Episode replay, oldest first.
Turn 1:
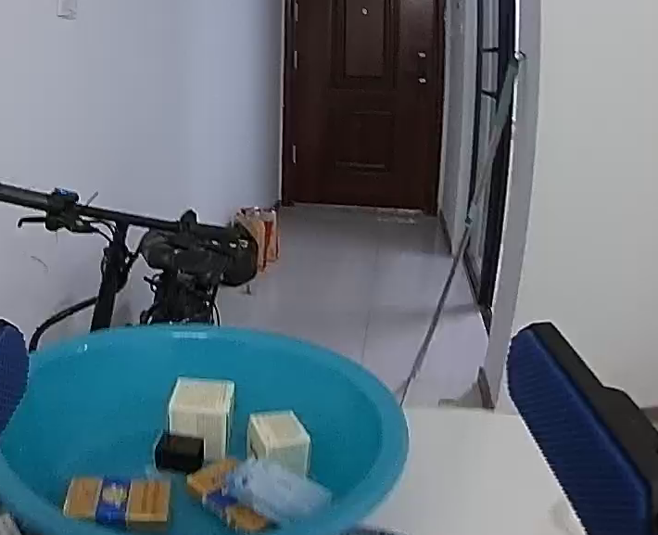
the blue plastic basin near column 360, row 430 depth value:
0.49 metres
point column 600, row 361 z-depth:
1.70 metres
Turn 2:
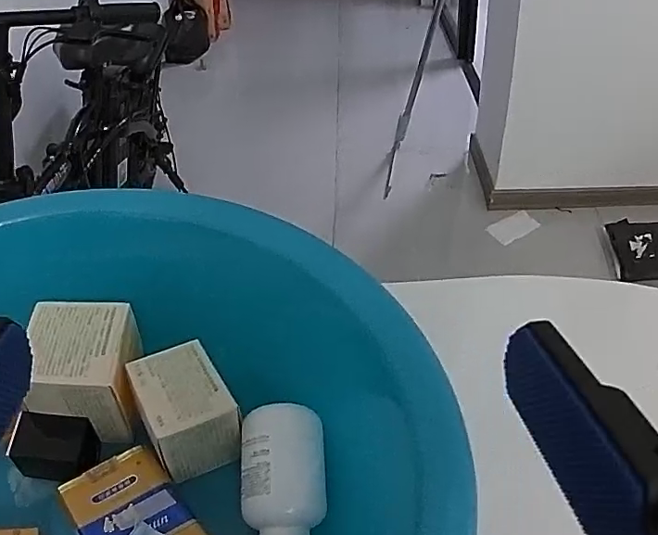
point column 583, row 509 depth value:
0.08 metres
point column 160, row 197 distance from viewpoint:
0.32 metres
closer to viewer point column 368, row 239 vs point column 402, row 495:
point column 402, row 495
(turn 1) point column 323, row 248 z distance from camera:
3.57 metres
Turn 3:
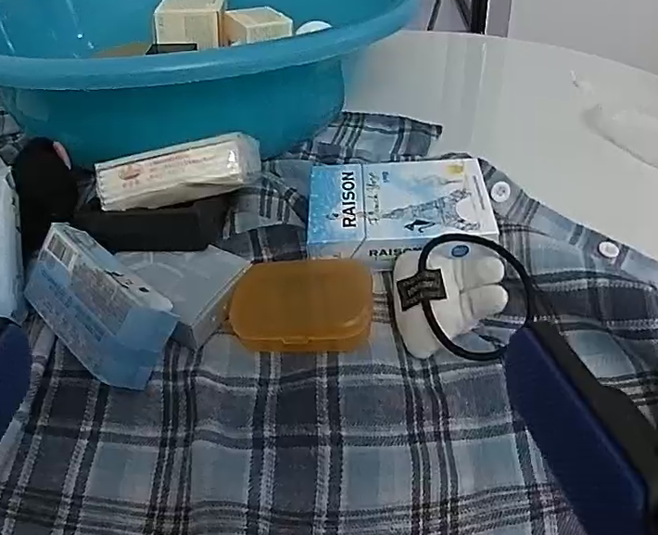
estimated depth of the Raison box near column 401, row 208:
0.27 metres
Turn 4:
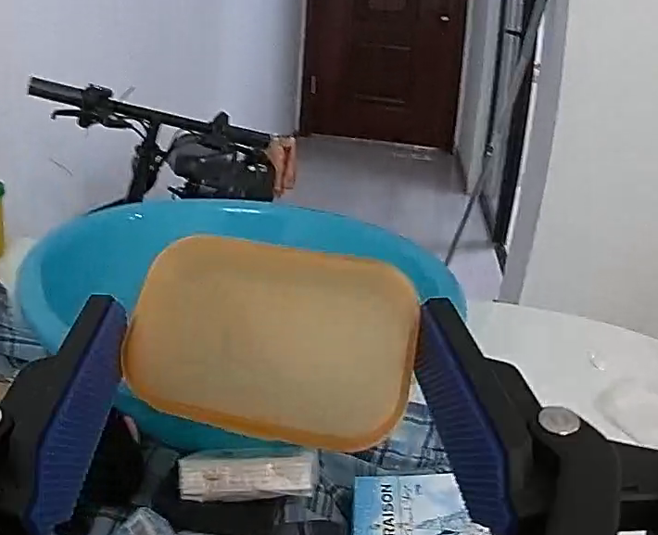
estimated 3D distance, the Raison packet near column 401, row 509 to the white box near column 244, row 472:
0.09 metres
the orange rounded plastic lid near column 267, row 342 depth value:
0.12 metres
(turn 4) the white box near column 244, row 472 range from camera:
0.30 metres
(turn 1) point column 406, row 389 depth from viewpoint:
2.04 metres
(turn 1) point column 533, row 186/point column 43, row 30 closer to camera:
point column 43, row 30
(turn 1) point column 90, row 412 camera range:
0.53 metres
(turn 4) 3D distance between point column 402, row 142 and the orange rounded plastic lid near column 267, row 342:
4.35 metres
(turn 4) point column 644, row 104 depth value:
1.43 metres
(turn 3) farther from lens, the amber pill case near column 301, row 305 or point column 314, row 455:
the amber pill case near column 301, row 305
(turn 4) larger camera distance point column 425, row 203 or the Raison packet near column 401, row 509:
point column 425, row 203
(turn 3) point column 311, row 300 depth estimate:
0.24 metres
